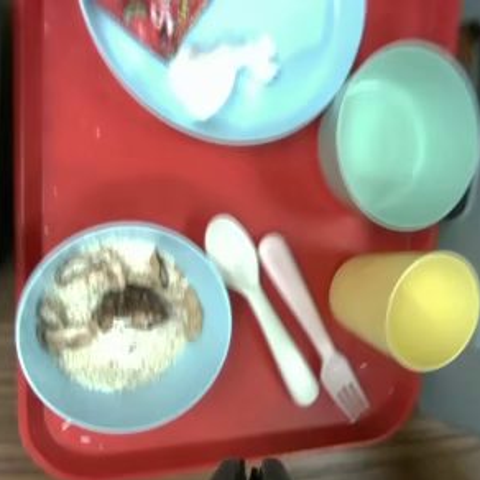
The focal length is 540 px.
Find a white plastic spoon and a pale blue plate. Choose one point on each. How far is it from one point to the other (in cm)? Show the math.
White plastic spoon: pixel (227, 240), depth ≈ 35.1 cm
Pale blue plate: pixel (129, 411), depth ≈ 32.3 cm
Offset across the image ≈ 12.1 cm
Depth offset = 35.1 - 32.3 = 2.8 cm
Total distance = √(offset across the image² + depth offset²) = √(12.1² + 2.8²) = 12.4 cm
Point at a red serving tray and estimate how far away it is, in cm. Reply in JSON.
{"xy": [110, 166], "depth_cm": 32.3}
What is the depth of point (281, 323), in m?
0.386
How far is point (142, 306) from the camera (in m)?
0.321
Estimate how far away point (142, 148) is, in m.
0.329
